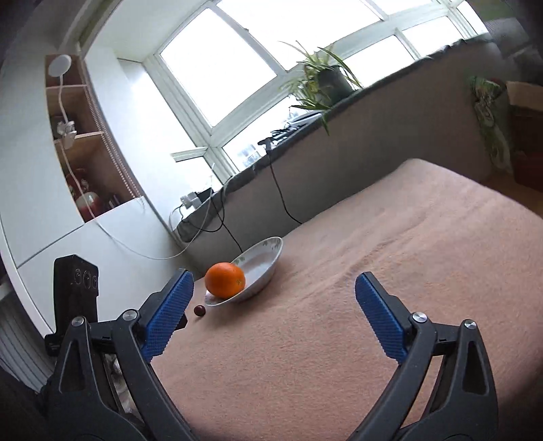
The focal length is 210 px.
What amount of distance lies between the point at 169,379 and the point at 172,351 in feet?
0.277

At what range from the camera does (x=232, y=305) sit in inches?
12.72

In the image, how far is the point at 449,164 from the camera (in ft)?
1.460

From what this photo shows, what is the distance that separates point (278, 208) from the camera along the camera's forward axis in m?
0.619

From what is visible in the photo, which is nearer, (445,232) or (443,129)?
(445,232)

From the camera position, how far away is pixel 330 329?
0.156 m

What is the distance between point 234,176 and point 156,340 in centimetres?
59.7

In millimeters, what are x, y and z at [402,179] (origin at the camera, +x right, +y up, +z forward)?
(229, 62, 317)

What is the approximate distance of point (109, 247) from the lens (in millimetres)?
535

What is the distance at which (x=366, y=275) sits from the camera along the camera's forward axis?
9.9cm

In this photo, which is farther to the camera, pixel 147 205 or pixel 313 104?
pixel 147 205

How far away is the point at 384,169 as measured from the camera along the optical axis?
510 mm

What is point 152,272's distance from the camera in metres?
0.641

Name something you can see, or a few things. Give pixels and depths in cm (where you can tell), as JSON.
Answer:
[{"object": "white cabinet", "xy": [68, 237]}, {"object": "plate", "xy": [268, 253], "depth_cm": 39.8}]

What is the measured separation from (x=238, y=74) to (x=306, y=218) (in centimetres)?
119.2

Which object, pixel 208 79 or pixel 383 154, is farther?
pixel 208 79

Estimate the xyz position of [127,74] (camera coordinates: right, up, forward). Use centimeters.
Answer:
(-109.5, 105.3, 100.6)

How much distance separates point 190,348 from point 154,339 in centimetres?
26.7
